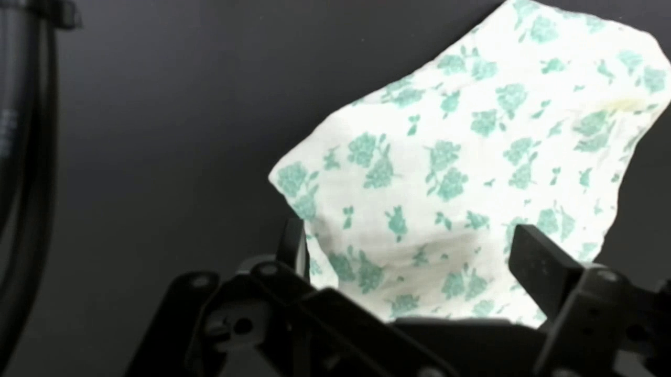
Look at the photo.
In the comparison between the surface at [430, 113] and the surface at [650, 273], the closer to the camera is the surface at [430, 113].
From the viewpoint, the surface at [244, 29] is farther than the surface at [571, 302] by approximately 9 cm.
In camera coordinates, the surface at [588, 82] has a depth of 17 cm.
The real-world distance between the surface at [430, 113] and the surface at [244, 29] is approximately 10 cm.
